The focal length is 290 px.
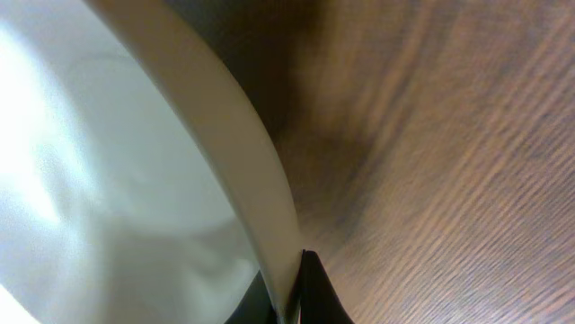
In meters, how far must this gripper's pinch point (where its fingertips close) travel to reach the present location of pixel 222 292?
0.062

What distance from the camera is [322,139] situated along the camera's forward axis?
132 mm

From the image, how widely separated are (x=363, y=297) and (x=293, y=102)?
0.116m

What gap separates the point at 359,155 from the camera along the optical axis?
124 millimetres

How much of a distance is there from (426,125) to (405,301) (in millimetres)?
95

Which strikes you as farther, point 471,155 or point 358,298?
point 358,298

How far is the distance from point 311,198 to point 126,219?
0.101m

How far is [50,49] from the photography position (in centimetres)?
12.3

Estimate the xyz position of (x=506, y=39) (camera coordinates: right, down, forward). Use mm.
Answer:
(62, -34, 81)

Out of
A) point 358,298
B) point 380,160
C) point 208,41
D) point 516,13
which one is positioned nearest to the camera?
point 516,13

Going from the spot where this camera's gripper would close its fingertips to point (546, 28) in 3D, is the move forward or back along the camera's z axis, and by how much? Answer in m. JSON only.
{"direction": "back", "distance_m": 0.019}

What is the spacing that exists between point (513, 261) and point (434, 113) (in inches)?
2.50

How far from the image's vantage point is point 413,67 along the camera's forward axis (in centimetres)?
9.8

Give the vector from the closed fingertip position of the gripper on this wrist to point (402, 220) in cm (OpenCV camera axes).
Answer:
(5.2, -0.9, 3.2)

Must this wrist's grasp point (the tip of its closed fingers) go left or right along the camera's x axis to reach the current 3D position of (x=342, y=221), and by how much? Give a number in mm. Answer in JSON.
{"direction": "right", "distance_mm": 29}

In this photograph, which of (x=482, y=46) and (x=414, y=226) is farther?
(x=414, y=226)

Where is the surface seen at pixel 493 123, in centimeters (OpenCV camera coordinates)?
(6.6, -1.2, 9.2)

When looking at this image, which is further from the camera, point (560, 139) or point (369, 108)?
point (369, 108)

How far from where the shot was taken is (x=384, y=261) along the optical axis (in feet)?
0.469

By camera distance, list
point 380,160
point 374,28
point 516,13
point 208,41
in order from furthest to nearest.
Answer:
point 208,41, point 380,160, point 374,28, point 516,13

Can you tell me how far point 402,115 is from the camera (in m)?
0.107

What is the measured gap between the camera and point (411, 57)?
0.097 metres

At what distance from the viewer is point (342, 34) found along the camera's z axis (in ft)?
0.348

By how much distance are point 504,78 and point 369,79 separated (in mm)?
41

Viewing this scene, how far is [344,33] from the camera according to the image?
10.5 centimetres

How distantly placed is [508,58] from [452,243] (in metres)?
0.072

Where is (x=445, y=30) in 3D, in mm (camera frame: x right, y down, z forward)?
(49, -40, 88)
